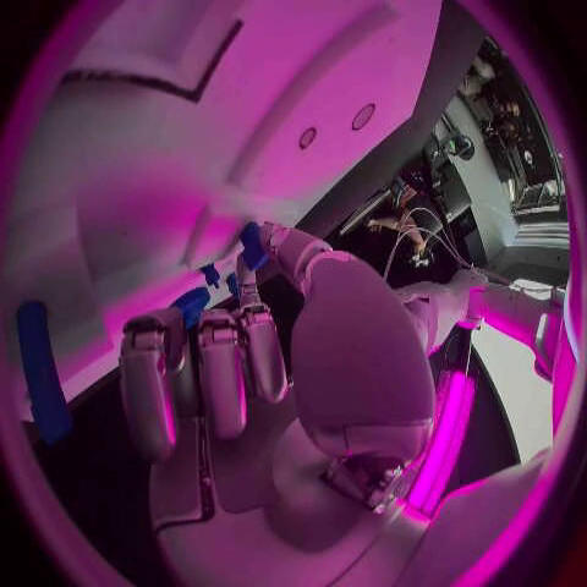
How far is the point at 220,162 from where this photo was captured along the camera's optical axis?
0.06 metres

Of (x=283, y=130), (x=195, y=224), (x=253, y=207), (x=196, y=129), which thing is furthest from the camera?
(x=253, y=207)

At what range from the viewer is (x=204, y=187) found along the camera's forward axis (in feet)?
0.23

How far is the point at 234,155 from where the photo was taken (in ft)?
0.22

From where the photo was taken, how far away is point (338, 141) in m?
0.10

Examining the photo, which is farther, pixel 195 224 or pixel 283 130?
pixel 195 224

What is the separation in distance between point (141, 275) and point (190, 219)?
44 mm

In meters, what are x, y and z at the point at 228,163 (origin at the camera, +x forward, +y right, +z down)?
(0.068, -0.029, -0.051)

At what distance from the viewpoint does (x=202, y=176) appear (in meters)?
0.06

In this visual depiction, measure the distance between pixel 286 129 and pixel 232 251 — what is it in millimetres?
102

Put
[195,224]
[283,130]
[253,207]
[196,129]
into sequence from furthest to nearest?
[253,207] → [195,224] → [283,130] → [196,129]

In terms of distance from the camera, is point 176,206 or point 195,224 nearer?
point 176,206

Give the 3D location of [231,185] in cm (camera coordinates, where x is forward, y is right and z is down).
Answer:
(8.1, -3.2, -4.8)

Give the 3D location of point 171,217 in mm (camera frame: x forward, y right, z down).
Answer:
(67, -59, -31)

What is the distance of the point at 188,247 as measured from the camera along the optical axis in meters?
0.10

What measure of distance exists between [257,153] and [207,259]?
0.08m

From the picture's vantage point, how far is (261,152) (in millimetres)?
69

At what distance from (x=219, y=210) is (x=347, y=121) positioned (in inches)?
3.78

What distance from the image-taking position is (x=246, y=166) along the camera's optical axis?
0.07m

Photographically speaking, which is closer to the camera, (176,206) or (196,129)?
(196,129)

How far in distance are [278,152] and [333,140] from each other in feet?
0.16

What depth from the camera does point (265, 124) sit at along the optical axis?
0.06m
